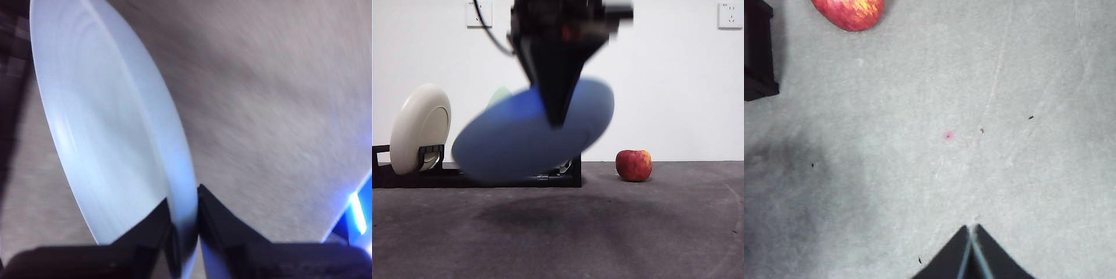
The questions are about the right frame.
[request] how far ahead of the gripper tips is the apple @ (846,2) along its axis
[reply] 275 millimeters
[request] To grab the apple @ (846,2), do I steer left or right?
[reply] left
